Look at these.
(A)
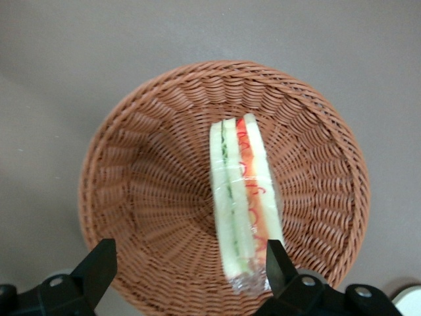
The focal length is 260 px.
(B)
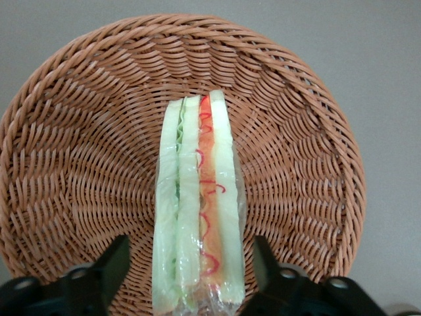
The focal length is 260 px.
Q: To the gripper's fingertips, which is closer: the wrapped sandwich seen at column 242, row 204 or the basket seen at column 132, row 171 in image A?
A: wrapped sandwich
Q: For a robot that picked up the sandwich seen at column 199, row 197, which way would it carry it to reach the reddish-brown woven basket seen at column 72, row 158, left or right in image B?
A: left
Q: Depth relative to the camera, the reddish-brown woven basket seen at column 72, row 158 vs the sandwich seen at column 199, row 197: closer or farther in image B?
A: farther
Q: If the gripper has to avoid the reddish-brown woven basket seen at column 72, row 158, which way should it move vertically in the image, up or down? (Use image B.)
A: down
